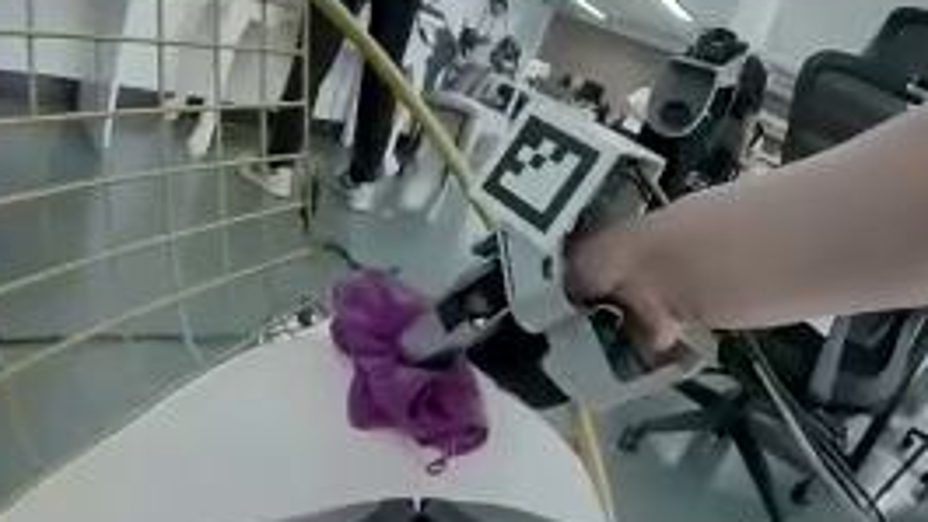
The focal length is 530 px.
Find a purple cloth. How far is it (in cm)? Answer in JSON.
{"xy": [439, 408], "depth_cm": 32.0}
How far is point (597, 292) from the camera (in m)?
0.269
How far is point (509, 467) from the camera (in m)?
0.336
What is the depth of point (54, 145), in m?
1.482
